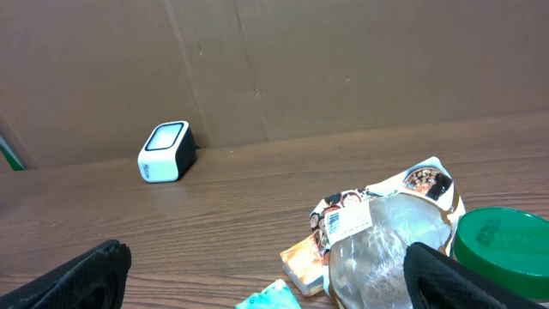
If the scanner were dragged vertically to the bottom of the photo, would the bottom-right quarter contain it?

no

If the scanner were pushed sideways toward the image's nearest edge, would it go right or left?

left

